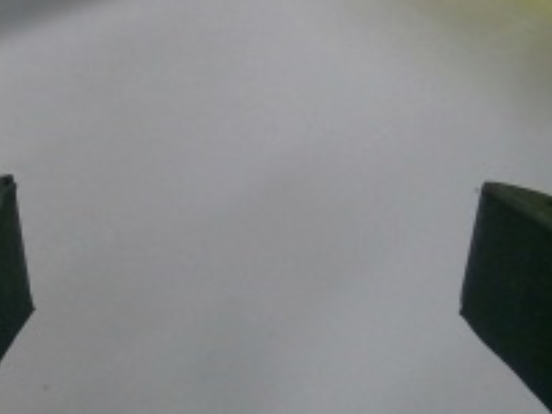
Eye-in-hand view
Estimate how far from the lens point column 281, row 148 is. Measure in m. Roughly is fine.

0.19

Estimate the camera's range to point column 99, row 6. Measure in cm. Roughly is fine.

20

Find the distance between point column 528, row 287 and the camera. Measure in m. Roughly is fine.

0.10

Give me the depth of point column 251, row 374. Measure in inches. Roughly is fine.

6

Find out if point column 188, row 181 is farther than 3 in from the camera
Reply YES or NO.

YES

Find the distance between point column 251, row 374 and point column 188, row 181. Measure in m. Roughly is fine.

0.06

